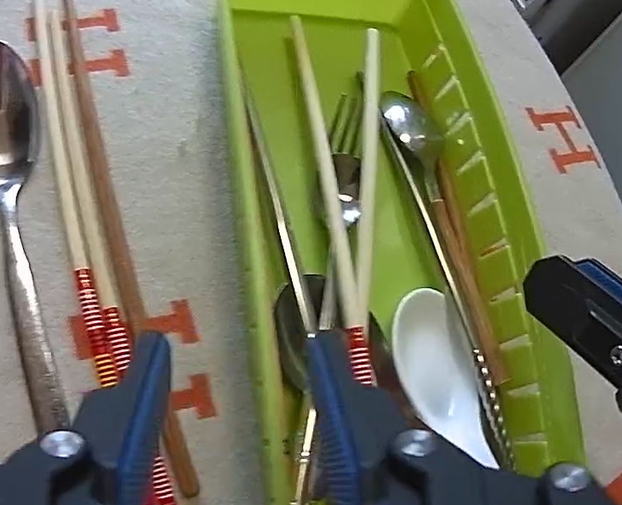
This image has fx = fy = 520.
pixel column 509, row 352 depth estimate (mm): 207
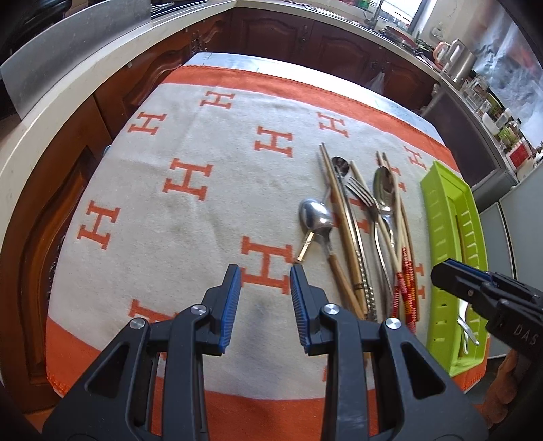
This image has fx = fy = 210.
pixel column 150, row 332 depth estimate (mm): 65
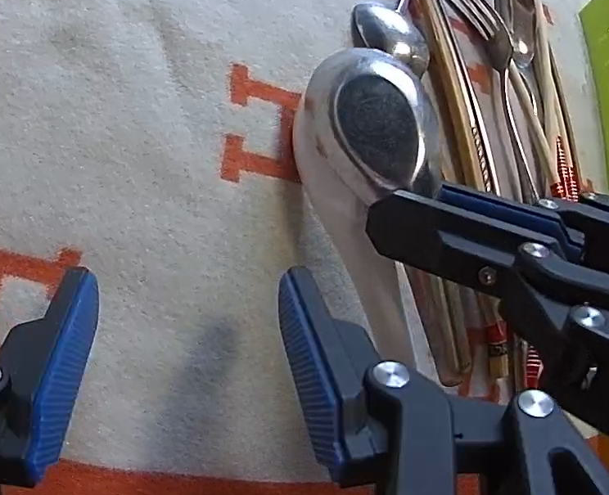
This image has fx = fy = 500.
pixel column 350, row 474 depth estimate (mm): 79
